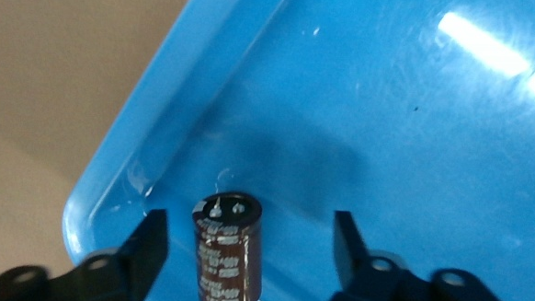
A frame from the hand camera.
does the dark brown electrolytic capacitor fall within 2 cm of gripper tips
True or false?

False

